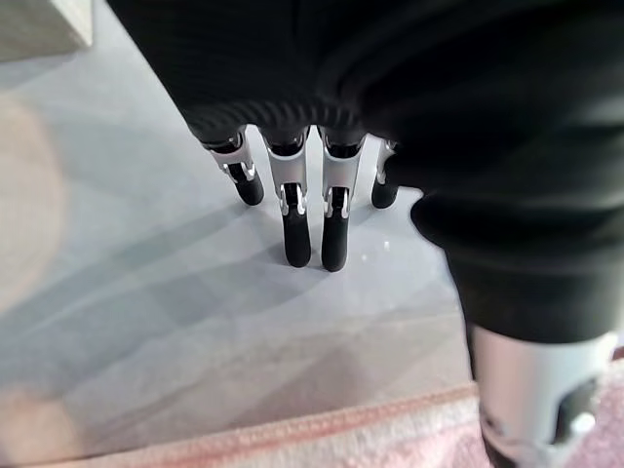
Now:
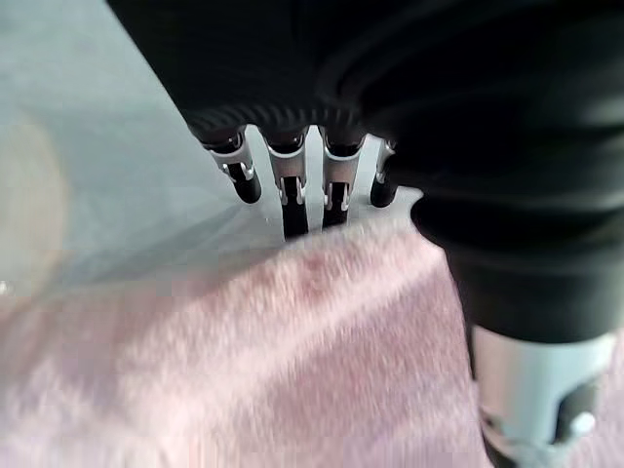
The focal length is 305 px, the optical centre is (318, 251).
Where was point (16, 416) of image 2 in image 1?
out of view
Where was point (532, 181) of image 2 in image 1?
on the gripper
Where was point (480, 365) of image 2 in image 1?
on the gripper
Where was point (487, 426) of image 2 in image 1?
on the gripper
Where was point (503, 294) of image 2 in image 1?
on the gripper
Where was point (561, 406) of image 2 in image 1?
on the gripper
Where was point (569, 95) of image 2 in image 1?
on the gripper
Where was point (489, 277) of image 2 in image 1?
on the gripper
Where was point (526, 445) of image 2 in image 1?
on the gripper
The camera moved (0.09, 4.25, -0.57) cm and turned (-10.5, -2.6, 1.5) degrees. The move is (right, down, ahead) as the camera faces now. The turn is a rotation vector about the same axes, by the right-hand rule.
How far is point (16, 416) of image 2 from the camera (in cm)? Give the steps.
In image 1: out of view, so can't triangulate
Estimated depth ≈ 13.7 cm
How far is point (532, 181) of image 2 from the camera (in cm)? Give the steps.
In image 1: it moves with the camera, so can't triangulate
Estimated depth ≈ 4.8 cm
